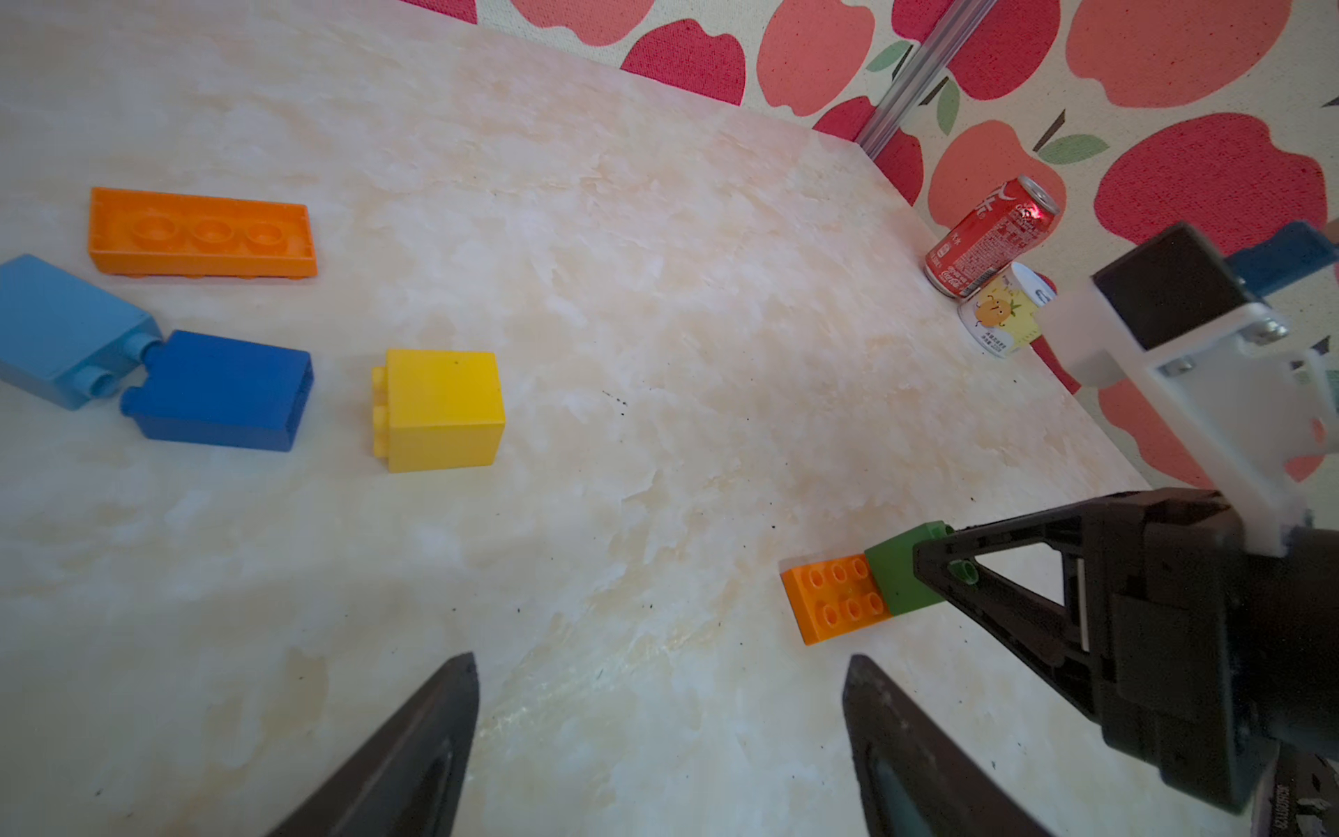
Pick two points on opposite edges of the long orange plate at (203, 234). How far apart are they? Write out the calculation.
Real size ≈ 3.3 cm
Edges: (200, 276), (207, 196)
Size in pixels = √((207 - 200)² + (276 - 196)²) = 80 px
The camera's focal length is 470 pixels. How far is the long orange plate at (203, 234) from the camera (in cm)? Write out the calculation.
Distance from the camera = focal length · real size / size in pixels = 470 · 3.3 / 80 = 19.4 cm
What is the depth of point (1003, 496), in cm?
36.4
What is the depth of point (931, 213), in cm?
72.2
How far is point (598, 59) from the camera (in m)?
0.498
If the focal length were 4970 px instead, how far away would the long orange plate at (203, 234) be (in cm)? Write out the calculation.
Distance from the camera = focal length · real size / size in pixels = 4970 · 3.3 / 80 = 205.0 cm
